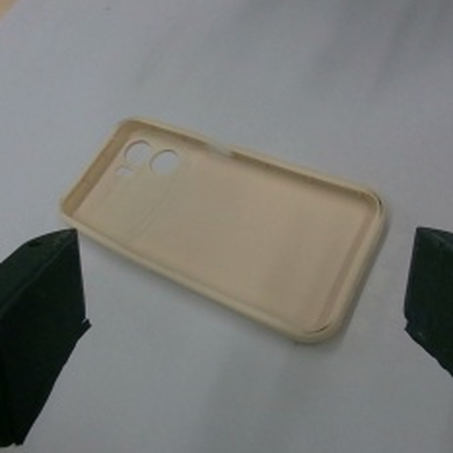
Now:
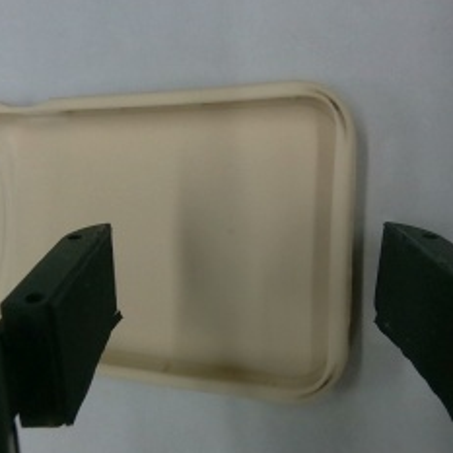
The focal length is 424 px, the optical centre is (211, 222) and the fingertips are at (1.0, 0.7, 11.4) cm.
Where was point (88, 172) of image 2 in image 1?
[229, 190]
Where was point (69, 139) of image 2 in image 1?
[227, 169]
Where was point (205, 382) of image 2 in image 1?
[244, 306]
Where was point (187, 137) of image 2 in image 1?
[294, 193]
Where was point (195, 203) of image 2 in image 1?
[283, 226]
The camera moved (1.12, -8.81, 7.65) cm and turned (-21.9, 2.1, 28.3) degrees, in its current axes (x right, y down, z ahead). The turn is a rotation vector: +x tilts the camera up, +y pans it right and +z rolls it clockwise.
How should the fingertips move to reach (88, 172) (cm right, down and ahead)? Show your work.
In image 1: (229, 190)
Lens distortion: small
With the camera's turn undone = (229, 190) rotated by (21.9, -2.1, -28.3) degrees = (153, 19)
Disparity in y = 19 - 172 = -153 px
Pixels from centre = 19 - 222 = -203 px
Depth = (focal length * move down - pixels from centre * move ahead) / disparity = (424 * (-8.81) - (-203) * 7.65) / (-153) = (-3735.44 - (-1552.95)) / (-153) = -2182.49 / (-153) = 14.3 cm
Right of the camera = (x - centre x) * depth / focal length = (88 - 211) * 14.3 / 424 = -4.1 cm
Down from the camera = (y - centre y) * depth / focal length = (172 - 222) * 14.3 / 424 = -1.7 cm
From the fingertips = (right, down, depth) - fingertips = (-4.1, -1.7, 14.3) - (1.0, 0.7, 11.4) = (-5.1, -2.4, 2.9) cm
Between the fingers? no
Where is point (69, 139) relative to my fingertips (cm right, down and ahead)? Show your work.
In image 1: (227, 169)
Lens distortion: small
With the camera's turn undone = (227, 169) rotated by (21.9, -2.1, -28.3) degrees = (139, -3)
Disparity in y = -3 - 139 = -142 px
Pixels from centre = -3 - 222 = -225 px
Depth = (focal length * move down - pixels from centre * move ahead) / disparity = (424 * (-8.81) - (-225) * 7.65) / (-142) = (-3735.44 - (-1721.25)) / (-142) = -2014.19 / (-142) = 14.2 cm
Right of the camera = (x - centre x) * depth / focal length = (69 - 211) * 14.2 / 424 = -4.8 cm
Down from the camera = (y - centre y) * depth / focal length = (139 - 222) * 14.2 / 424 = -2.8 cm
From the fingertips = (right, down, depth) - fingertips = (-4.8, -2.8, 14.2) - (1.0, 0.7, 11.4) = (-5.8, -3.5, 2.8) cm
Between the fingers? no
